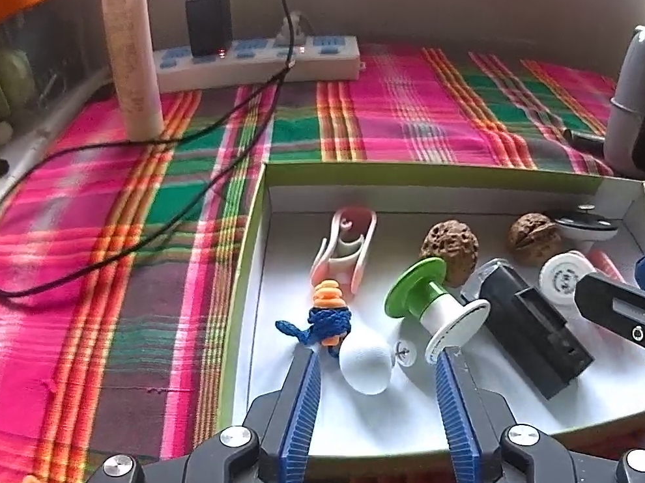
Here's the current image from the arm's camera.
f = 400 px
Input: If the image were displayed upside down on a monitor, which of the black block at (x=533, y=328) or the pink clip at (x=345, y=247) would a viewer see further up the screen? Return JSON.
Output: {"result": "the black block"}
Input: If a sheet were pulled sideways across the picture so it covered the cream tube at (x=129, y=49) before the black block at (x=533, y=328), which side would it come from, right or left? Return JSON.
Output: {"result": "left"}
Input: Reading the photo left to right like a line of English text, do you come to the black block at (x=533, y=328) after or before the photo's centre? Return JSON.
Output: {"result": "after"}
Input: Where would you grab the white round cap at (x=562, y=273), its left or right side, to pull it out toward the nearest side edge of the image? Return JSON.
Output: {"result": "right"}
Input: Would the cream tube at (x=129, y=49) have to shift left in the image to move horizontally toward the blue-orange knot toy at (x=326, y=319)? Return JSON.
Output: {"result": "no"}
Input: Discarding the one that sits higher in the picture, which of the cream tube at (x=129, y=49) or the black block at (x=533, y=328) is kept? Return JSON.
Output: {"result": "the black block"}
